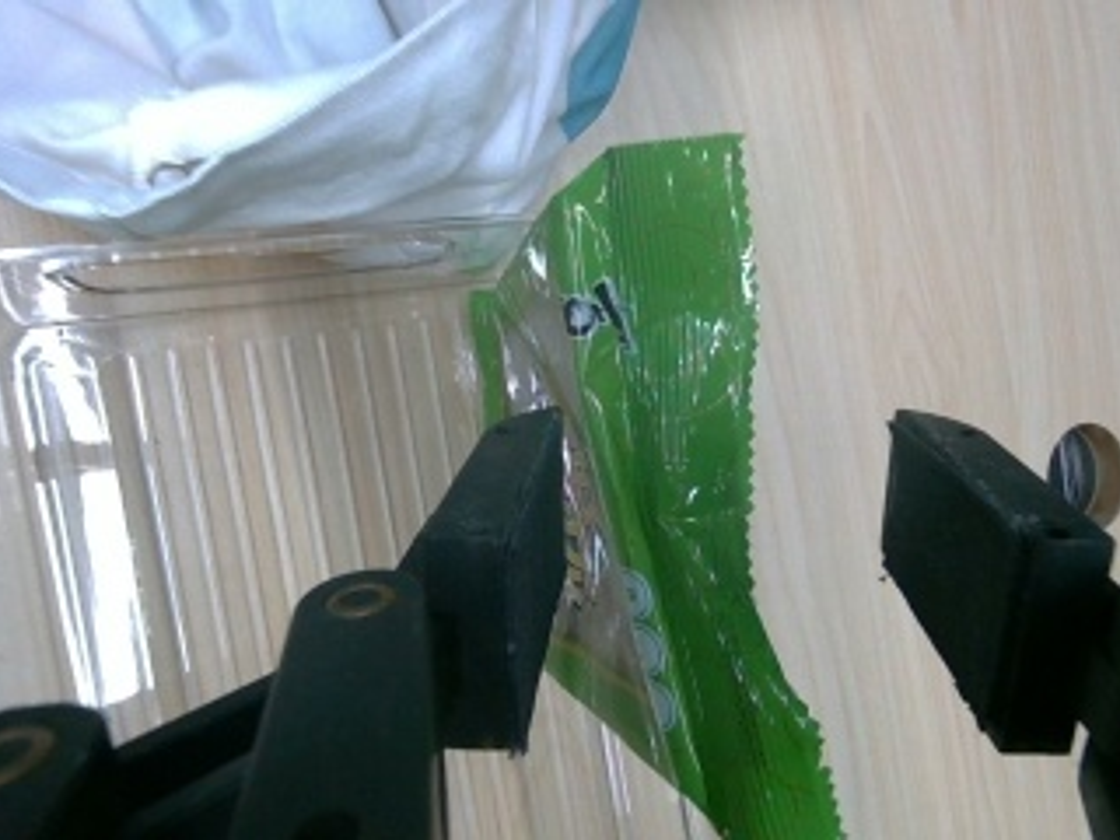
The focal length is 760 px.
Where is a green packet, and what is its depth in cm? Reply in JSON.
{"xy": [617, 316], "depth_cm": 12.3}
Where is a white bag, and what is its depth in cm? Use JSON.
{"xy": [159, 117], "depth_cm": 15.7}
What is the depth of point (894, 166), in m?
0.306
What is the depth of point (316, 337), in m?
0.234
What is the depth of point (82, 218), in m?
0.132
